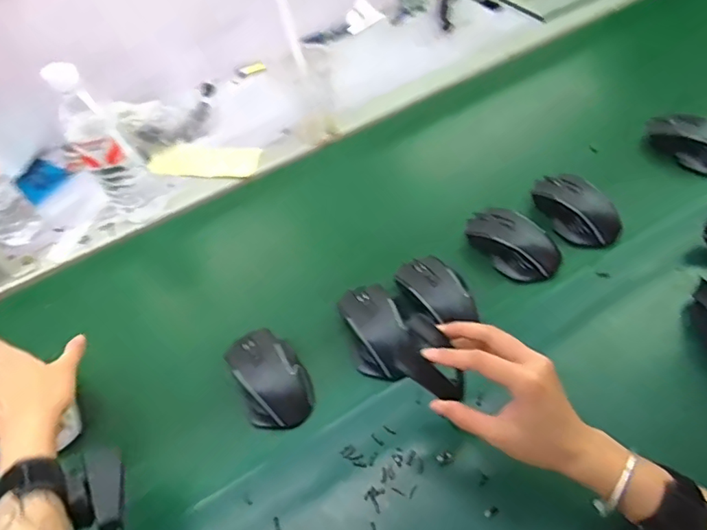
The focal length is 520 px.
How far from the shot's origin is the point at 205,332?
86.1 centimetres

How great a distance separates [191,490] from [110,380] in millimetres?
215

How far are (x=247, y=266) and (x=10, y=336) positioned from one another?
345 millimetres

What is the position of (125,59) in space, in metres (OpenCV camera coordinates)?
(-0.381, -0.344, 0.873)

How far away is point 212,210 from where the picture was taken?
830 millimetres

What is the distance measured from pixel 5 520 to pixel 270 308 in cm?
55.0

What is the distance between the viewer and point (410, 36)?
101.2 cm

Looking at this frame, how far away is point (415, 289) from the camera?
58.1 centimetres

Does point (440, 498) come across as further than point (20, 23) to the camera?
No

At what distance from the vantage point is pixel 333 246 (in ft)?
2.96

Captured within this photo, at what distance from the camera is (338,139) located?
0.82 metres

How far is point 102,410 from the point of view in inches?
29.91

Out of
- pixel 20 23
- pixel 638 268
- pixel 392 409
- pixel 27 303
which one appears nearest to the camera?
pixel 392 409

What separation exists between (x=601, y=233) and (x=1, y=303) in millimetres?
766

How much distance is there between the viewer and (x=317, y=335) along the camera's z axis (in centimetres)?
91.4

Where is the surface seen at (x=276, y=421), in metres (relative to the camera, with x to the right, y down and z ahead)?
(-0.078, 0.158, 0.528)

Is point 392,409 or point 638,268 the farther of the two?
point 638,268

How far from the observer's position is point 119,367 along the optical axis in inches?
30.86

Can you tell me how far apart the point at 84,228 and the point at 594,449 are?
72.4 centimetres

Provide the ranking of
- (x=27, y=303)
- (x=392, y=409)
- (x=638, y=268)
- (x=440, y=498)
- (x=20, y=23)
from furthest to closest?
(x=20, y=23), (x=27, y=303), (x=638, y=268), (x=392, y=409), (x=440, y=498)

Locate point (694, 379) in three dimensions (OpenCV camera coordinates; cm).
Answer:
(35.7, 12.0, 54.5)

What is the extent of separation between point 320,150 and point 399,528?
22.35 inches
